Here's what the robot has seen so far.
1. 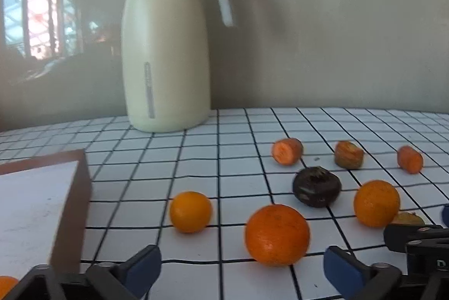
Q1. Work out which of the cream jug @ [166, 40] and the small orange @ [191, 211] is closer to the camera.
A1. The small orange

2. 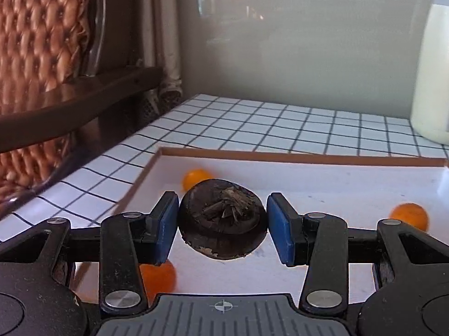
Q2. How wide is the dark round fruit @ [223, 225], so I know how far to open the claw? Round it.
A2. 4cm

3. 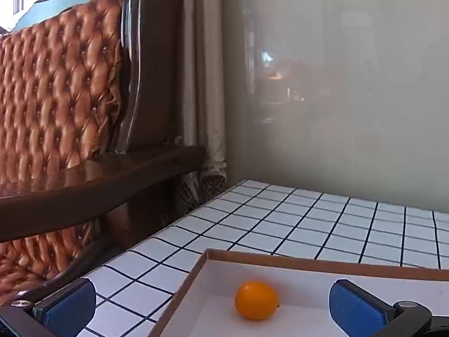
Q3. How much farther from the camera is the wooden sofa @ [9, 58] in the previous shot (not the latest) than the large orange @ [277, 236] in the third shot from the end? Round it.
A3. 49cm

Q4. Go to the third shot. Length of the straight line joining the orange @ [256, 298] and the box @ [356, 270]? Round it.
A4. 8cm

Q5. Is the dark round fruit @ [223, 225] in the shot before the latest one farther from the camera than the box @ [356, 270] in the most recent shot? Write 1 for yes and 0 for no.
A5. 0

